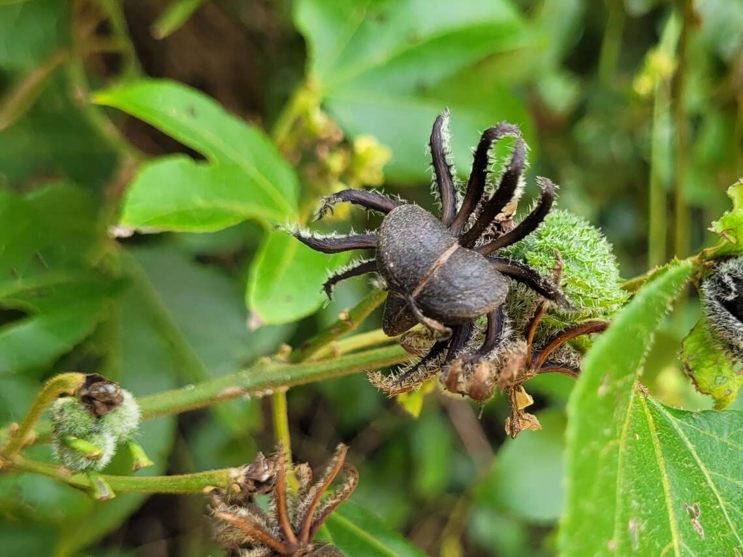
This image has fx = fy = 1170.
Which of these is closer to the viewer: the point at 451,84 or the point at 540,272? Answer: the point at 540,272
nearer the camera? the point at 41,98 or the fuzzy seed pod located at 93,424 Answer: the fuzzy seed pod located at 93,424
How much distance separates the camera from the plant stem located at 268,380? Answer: approximately 9.9 cm
